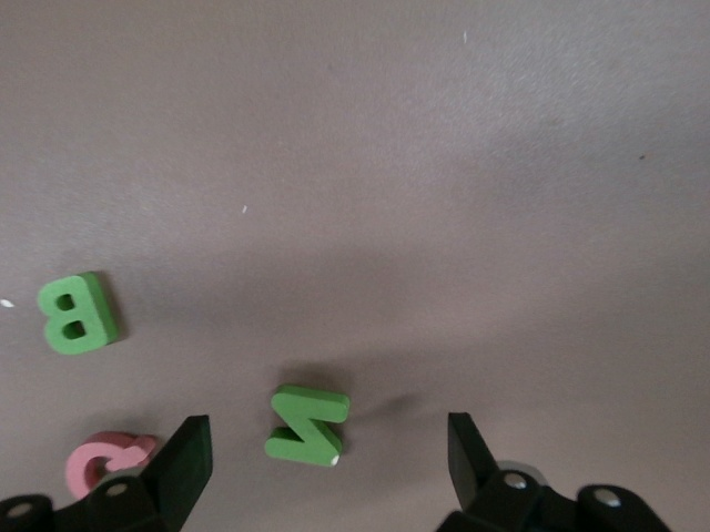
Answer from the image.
Relative to the jaws, the side-to-side position of the green letter near (80,326) is 0.104 m to the left.
The remaining forward travel before the fingers are even with the green letter near (80,326) is 0.018 m.
The vertical component of the green letter near (80,326)'s offset from the gripper axis, in the wrist image, is 0.034 m up.
